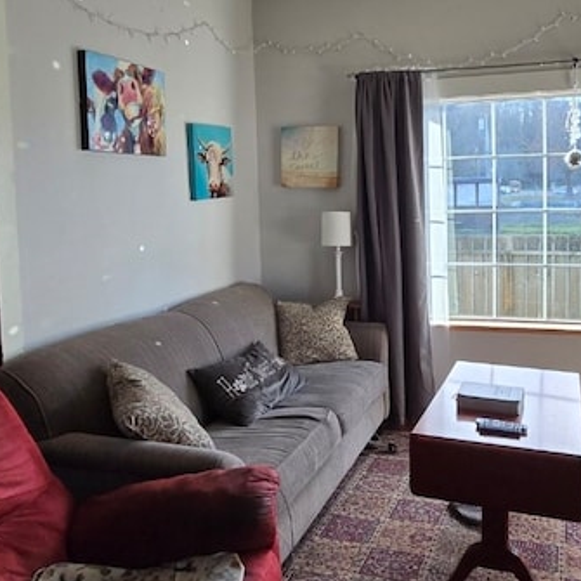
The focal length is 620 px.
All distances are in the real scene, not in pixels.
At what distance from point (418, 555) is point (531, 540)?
18.4 inches

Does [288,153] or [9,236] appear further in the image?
[288,153]

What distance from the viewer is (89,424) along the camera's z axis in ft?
7.42

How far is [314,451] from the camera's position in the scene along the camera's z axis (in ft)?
8.09

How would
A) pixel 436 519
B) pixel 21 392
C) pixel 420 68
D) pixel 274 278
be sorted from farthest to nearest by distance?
pixel 274 278, pixel 420 68, pixel 436 519, pixel 21 392

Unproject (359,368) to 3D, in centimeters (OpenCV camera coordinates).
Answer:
(37, 40, 325)

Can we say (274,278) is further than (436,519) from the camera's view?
Yes

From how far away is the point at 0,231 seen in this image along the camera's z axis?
2295 mm

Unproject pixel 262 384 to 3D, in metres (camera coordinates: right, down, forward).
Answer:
(-0.11, 0.41, 2.84)

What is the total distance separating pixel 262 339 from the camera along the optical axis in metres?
3.33

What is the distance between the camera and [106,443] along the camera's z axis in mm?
2017

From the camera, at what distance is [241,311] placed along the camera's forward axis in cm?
331

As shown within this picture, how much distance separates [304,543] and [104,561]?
1027 mm

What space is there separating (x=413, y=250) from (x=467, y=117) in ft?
2.84

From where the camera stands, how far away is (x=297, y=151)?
12.6 ft

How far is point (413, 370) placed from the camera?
3.58 metres

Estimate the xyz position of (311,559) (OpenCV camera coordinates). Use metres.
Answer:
(0.09, 1.01, 2.46)

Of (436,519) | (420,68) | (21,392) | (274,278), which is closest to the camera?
(21,392)

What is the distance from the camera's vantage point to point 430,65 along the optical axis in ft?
11.3

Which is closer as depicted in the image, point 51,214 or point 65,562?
point 65,562

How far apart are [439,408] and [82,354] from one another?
1.32 meters

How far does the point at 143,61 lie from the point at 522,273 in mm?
2348

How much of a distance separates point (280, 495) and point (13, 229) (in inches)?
52.1
